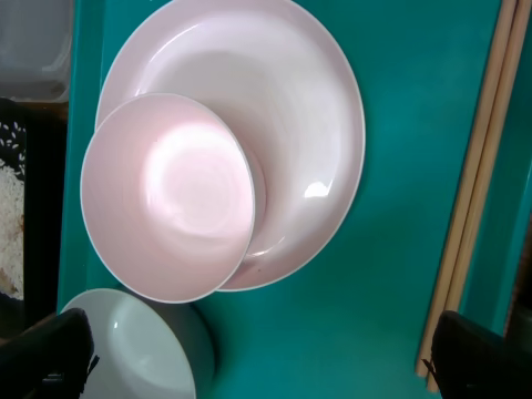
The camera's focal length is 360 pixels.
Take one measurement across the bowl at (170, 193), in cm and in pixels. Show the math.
Real size ≈ 11.9 cm
Edge pixels: (168, 94), (168, 302)
Size in pixels = 302 − 94 = 208 px
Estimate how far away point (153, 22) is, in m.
0.231
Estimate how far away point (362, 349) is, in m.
0.219
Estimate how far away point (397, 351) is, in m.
0.212
